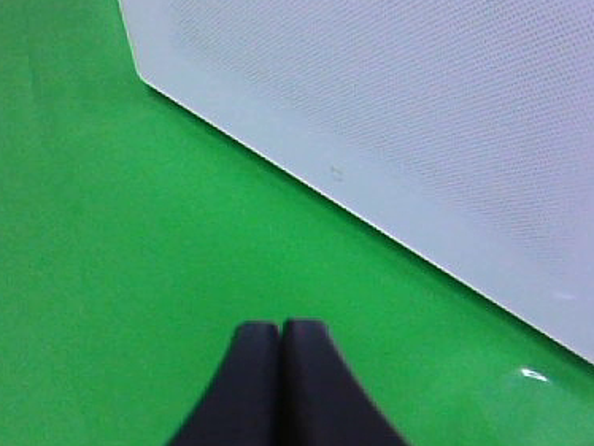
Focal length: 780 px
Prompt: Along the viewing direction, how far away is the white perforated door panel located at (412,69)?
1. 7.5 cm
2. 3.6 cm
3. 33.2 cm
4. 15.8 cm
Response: 3

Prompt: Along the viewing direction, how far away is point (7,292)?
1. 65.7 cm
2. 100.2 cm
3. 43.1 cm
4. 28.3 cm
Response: 3

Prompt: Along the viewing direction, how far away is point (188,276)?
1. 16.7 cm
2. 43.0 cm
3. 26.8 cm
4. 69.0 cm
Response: 2

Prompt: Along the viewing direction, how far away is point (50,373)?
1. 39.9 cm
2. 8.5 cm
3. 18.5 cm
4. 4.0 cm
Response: 1

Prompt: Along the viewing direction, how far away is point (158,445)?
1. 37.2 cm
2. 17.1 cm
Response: 1

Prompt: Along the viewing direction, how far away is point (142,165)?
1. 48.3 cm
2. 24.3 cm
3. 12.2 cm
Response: 1

